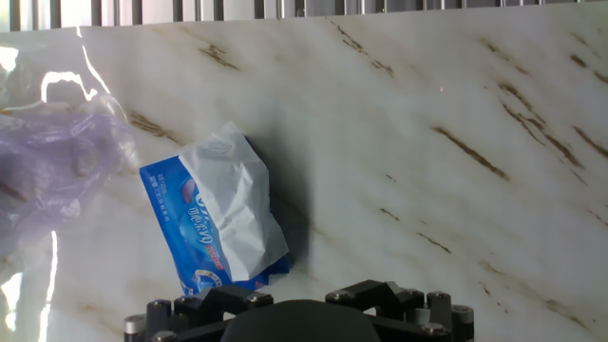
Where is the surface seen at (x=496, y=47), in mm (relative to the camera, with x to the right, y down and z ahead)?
(188, -119, 429)

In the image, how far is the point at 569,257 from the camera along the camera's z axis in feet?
1.415

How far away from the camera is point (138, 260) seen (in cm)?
42.1

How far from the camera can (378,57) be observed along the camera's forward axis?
1.397ft

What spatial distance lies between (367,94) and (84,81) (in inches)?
10.88

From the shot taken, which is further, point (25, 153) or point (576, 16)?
point (576, 16)

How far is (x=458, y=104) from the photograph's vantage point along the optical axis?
0.428 meters

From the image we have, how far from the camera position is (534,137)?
43.0cm

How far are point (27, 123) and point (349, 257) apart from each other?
0.318 m

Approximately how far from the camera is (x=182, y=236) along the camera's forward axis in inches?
14.69

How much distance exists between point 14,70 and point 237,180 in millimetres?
253

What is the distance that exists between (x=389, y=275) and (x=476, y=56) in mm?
235

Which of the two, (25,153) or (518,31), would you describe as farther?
(518,31)

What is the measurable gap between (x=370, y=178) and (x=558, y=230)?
19.5 cm

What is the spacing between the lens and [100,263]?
0.420 m

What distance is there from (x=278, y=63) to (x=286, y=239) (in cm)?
17.5

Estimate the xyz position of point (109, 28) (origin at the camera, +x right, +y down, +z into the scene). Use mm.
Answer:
(-192, -135, 419)

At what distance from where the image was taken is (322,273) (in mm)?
425

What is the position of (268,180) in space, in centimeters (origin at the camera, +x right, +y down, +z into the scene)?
(-3.5, 1.2, 38.4)

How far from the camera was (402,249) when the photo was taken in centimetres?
42.7
